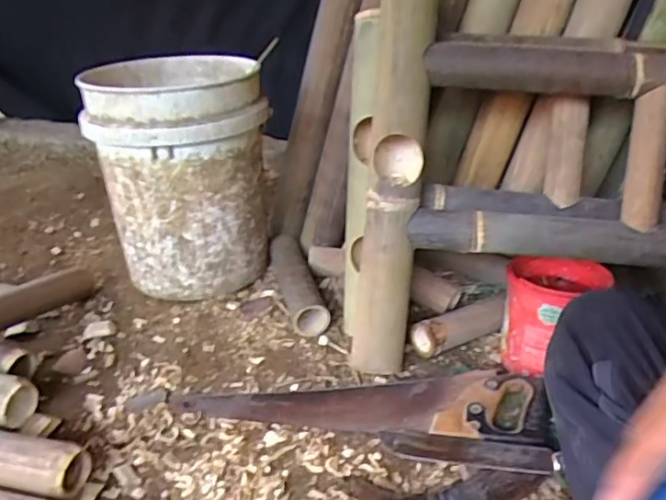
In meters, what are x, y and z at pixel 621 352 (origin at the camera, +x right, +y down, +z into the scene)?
(0.233, 0.083, 0.465)

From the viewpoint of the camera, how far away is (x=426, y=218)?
2.623 feet

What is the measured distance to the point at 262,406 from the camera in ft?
2.552

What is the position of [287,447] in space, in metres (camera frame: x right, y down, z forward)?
(-0.057, 0.248, 0.722)

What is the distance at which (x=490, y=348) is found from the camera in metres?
0.892

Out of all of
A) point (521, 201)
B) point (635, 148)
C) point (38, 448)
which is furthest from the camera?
point (521, 201)

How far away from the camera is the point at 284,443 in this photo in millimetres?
729

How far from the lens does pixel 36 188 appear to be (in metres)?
1.411

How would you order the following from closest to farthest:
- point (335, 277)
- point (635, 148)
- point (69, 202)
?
1. point (635, 148)
2. point (335, 277)
3. point (69, 202)

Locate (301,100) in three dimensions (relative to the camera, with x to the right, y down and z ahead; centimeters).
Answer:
(-5.7, -27.0, 104.0)

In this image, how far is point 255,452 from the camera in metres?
0.717

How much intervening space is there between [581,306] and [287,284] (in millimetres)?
556

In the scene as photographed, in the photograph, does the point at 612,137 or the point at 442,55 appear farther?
the point at 612,137

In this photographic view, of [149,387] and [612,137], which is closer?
[149,387]

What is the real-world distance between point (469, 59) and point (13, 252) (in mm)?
972

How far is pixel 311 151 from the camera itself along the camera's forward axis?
42.54 inches

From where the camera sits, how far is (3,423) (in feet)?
2.317

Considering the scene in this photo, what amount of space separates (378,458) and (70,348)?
1.661 ft

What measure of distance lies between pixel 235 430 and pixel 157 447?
98 millimetres

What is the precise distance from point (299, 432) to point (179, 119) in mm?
477

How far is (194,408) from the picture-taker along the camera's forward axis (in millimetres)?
776

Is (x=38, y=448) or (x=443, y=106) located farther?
(x=443, y=106)

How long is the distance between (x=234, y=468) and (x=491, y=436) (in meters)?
0.315
